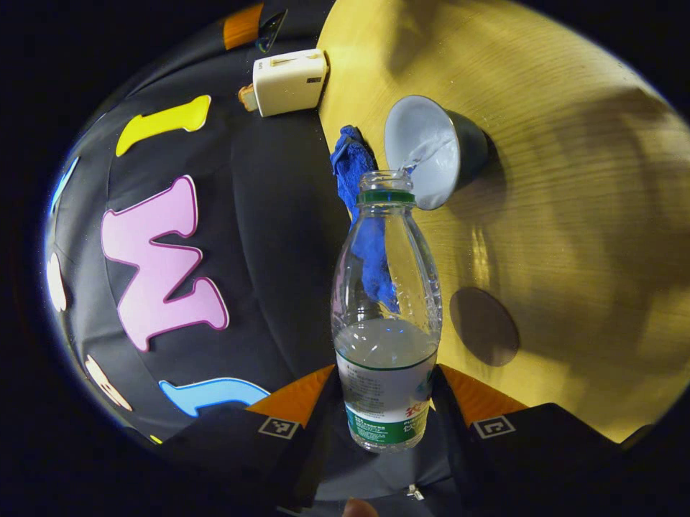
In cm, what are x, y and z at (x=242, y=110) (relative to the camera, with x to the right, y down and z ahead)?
(-28.7, -42.2, 43.2)

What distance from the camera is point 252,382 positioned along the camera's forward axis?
40.3 centimetres

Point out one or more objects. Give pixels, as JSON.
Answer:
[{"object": "round brown coaster", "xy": [484, 327]}, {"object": "wooden table", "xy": [603, 215]}, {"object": "teacup", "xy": [427, 151]}, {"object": "clear water bottle", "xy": [386, 301]}]

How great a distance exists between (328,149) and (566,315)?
57.3 cm

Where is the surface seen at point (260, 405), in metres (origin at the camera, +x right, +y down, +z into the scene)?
(-0.044, 0.076, 0.083)

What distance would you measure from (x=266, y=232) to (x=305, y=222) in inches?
3.46

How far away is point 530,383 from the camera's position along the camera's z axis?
0.12 meters

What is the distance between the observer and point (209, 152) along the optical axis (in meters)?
0.41

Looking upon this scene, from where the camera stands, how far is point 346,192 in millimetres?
353

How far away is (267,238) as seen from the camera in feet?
1.49

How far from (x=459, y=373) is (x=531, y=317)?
7.8cm

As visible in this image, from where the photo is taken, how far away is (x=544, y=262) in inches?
4.22

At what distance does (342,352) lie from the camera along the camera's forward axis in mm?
104

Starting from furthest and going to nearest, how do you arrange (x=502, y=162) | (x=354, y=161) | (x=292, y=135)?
(x=292, y=135)
(x=354, y=161)
(x=502, y=162)

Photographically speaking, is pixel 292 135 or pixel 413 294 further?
pixel 292 135

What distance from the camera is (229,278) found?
0.42 metres

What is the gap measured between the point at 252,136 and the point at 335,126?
0.21m

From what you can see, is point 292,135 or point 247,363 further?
point 292,135
